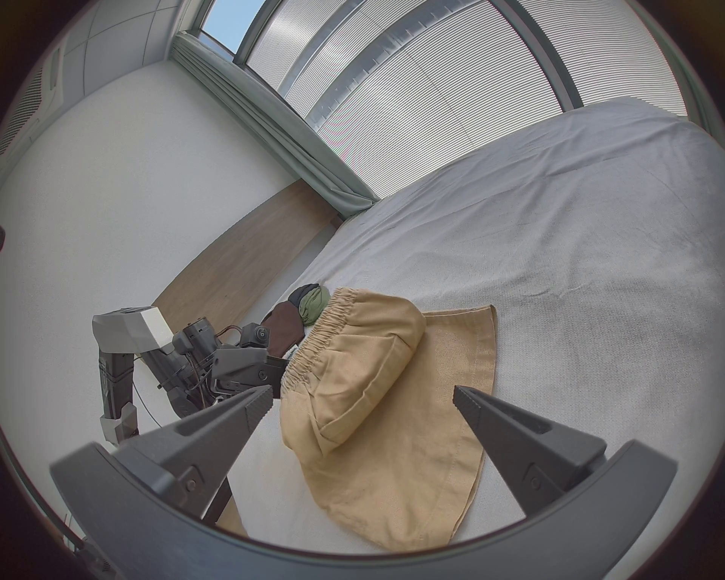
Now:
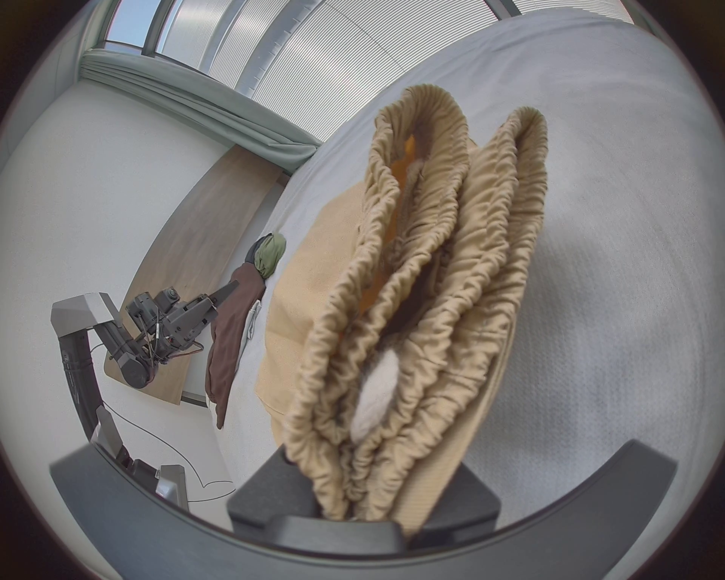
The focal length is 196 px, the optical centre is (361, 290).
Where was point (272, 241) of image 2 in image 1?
[320, 296]
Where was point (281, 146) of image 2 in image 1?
[341, 193]
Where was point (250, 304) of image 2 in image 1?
[289, 346]
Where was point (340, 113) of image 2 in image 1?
[400, 176]
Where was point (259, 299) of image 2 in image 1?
[297, 344]
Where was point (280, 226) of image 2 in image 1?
[326, 278]
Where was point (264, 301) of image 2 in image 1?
[302, 349]
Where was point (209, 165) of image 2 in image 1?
[273, 192]
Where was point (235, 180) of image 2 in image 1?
[294, 212]
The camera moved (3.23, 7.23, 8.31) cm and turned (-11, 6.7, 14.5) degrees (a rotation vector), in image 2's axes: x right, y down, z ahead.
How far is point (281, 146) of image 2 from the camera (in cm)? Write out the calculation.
Match in image 1: (341, 193)
Lens distortion: too large to triangulate
Depth ≈ 96.7 cm
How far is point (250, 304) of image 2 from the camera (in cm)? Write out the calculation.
Match in image 1: (289, 346)
Lens distortion: too large to triangulate
Depth ≈ 40.2 cm
